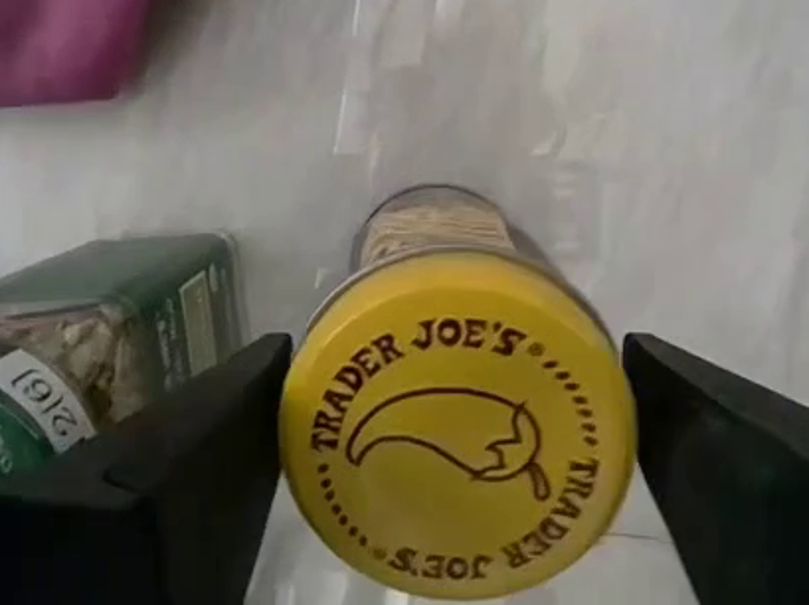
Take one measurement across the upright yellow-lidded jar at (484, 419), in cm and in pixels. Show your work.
Actual span ≈ 4.7 cm
Edges: (308, 322), (624, 496)
Span in the image = √((624 - 308)² + (496 - 322)²) = 361 px
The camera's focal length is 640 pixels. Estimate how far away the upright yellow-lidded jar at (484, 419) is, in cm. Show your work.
Distance = focal length · actual span / span in the image = 640 · 4.7 / 361 = 8.3 cm
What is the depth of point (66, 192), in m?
0.186
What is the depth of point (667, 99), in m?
0.179
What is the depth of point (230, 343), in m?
0.177
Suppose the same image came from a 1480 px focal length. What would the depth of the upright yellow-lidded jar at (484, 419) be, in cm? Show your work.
Distance = focal length · actual span / span in the image = 1480 · 4.7 / 361 = 19.3 cm
